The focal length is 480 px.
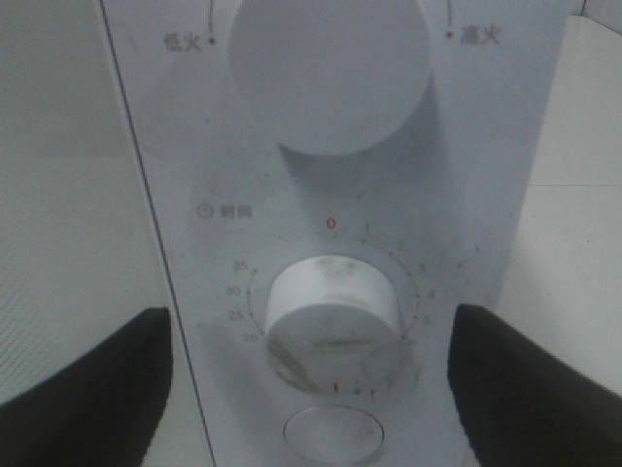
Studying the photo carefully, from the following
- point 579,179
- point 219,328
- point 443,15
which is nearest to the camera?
point 443,15

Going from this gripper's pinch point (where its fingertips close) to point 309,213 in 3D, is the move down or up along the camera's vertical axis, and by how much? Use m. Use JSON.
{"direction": "up", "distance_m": 0.032}

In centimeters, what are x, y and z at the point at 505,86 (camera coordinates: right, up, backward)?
(4.1, 2.7, -10.2)

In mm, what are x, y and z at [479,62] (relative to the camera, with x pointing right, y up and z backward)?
(34, 31, -100)

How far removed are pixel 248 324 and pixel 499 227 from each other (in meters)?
0.07

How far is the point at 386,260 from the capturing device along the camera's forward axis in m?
0.13

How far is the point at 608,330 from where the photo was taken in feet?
0.88

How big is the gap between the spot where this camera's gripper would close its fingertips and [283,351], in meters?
0.01

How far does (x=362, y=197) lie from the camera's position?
11.8 centimetres

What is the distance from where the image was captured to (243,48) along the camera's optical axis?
3.30 inches

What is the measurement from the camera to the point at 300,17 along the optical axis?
8.1cm

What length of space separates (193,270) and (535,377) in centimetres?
8.8

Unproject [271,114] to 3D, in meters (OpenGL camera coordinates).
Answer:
(-0.007, 0.019, -0.090)

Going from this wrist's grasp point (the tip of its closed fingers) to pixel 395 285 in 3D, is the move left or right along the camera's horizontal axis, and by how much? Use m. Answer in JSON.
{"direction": "right", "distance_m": 0.023}

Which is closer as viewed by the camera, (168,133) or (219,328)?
(168,133)

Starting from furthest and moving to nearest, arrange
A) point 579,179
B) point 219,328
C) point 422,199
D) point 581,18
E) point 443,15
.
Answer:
point 581,18, point 579,179, point 219,328, point 422,199, point 443,15

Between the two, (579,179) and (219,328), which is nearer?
(219,328)

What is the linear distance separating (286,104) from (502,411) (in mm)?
71

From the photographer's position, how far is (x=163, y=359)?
112mm

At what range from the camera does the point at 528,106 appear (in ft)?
0.34

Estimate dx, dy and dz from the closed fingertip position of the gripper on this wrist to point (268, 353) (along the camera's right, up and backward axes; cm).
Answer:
(-1.1, -0.5, -0.7)

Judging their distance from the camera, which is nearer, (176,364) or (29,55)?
(29,55)

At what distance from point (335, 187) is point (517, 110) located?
0.04 m

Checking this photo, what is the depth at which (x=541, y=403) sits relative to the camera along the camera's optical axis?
0.08 meters

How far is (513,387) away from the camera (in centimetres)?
9.0

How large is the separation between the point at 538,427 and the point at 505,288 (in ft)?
0.77

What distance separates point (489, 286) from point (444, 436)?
0.07 m
